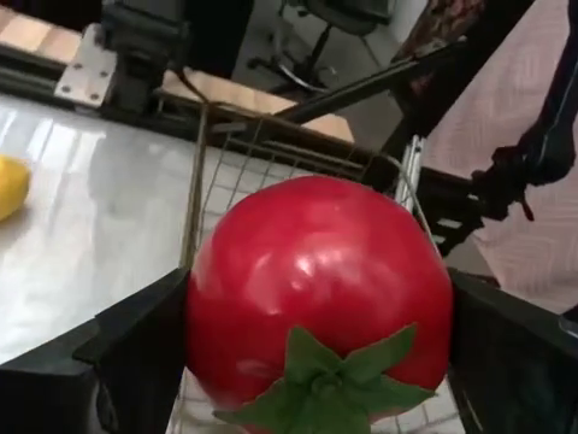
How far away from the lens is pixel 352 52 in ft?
10.09

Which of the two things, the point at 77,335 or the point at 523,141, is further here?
the point at 523,141

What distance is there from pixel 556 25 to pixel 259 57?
1487 mm

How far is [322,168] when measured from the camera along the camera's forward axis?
56.9cm

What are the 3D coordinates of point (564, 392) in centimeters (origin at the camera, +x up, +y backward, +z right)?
(-2.8, -6.3, 4.4)

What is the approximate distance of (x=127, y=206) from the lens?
1.268 feet

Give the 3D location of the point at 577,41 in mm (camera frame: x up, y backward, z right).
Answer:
(271, -612, 445)

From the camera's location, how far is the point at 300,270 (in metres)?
0.08

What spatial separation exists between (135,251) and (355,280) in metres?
0.32

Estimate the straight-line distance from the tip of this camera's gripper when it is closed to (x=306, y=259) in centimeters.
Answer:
3.0

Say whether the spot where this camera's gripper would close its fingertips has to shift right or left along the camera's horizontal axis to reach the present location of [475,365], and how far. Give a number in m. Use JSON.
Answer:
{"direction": "right", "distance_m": 0.034}

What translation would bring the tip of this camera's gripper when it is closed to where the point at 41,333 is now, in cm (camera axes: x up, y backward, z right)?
(-6.6, -17.0, -19.0)

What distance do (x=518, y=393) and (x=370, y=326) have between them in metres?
0.03

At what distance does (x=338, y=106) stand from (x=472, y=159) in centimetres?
180.8

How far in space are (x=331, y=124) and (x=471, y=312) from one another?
60.3cm

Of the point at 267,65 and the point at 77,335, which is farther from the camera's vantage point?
the point at 267,65

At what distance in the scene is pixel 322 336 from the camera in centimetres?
8.1

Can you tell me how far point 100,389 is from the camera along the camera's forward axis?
59mm

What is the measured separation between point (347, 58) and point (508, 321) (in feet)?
10.21

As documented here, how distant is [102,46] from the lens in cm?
50.6

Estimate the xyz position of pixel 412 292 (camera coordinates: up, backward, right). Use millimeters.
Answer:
(-16, -84, 26)

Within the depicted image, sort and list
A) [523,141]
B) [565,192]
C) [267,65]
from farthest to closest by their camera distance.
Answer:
[267,65]
[565,192]
[523,141]

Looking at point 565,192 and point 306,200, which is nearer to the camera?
point 306,200

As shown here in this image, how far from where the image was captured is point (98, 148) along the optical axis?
420 mm

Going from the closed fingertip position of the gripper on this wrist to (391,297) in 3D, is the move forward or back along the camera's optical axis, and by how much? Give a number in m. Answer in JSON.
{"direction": "back", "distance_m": 0.028}

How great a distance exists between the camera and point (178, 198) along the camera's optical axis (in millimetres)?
423

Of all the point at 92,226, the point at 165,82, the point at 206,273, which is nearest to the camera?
the point at 206,273
